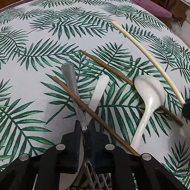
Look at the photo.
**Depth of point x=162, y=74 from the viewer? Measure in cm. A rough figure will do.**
It's 11 centimetres away.

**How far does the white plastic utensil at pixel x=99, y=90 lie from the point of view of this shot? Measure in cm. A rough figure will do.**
Roughly 15 centimetres from the viewpoint.

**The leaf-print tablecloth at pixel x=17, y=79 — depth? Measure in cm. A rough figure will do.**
15 centimetres, roughly.

